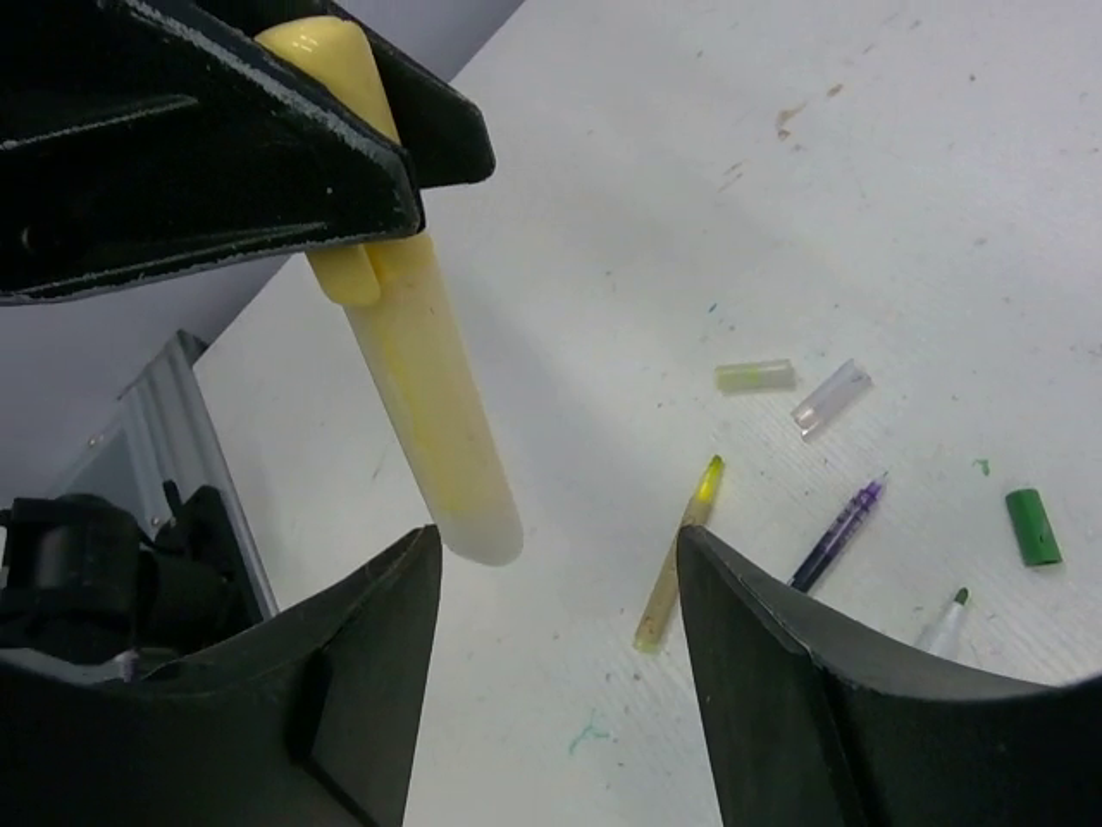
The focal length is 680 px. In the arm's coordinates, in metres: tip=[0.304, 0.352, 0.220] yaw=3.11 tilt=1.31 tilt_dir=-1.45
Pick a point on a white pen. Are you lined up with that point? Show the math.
White pen: at (939, 638)
Going straight down, the gripper lands at: (768, 612)
Error right in the picture ≈ 0.070 m
Error up in the picture ≈ -0.015 m
Picture right, in the arm's axes = (cos(yaw), sin(yaw)) = (cos(3.11), sin(3.11)) = (-1.000, 0.032)
Picture up, in the arm's axes = (-sin(yaw), cos(yaw)) = (-0.032, -1.000)
Move = error right * picture right + error up * picture up = 0.070 * (-1.000, 0.032) + (-0.015) * (-0.032, -1.000) = (-0.070, 0.017) m
New position = tip + move = (0.304, 0.352) + (-0.070, 0.017) = (0.234, 0.369) m
Length of the move = sqrt((-0.070)^2 + 0.017^2) = 0.072 m
Lined up (within 0.02 m)? 0.072 >= 0.02, so no
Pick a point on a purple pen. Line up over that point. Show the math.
Purple pen: at (829, 550)
Going straight down, the gripper lands at: (768, 612)
Error right in the picture ≈ 0.031 m
Error up in the picture ≈ 0.025 m
Picture right, in the arm's axes = (cos(yaw), sin(yaw)) = (cos(3.11), sin(3.11)) = (-1.000, 0.032)
Picture up, in the arm's axes = (-sin(yaw), cos(yaw)) = (-0.032, -1.000)
Move = error right * picture right + error up * picture up = 0.031 * (-1.000, 0.032) + 0.025 * (-0.032, -1.000) = (-0.032, -0.024) m
New position = tip + move = (0.304, 0.352) + (-0.032, -0.024) = (0.272, 0.328) m
Length of the move = sqrt((-0.032)^2 + (-0.024)^2) = 0.040 m
Lined up before the move (within 0.02 m)? 0.040 >= 0.02, so no
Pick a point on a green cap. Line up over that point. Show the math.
Green cap: at (1039, 547)
Going straight down, the gripper lands at: (768, 612)
Error right in the picture ≈ 0.112 m
Error up in the picture ≈ 0.018 m
Picture right, in the arm's axes = (cos(yaw), sin(yaw)) = (cos(3.11), sin(3.11)) = (-1.000, 0.032)
Picture up, in the arm's axes = (-sin(yaw), cos(yaw)) = (-0.032, -1.000)
Move = error right * picture right + error up * picture up = 0.112 * (-1.000, 0.032) + 0.018 * (-0.032, -1.000) = (-0.113, -0.014) m
New position = tip + move = (0.304, 0.352) + (-0.113, -0.014) = (0.191, 0.338) m
Length of the move = sqrt((-0.113)^2 + (-0.014)^2) = 0.114 m
Lined up before the move (within 0.02 m)? 0.114 >= 0.02, so no
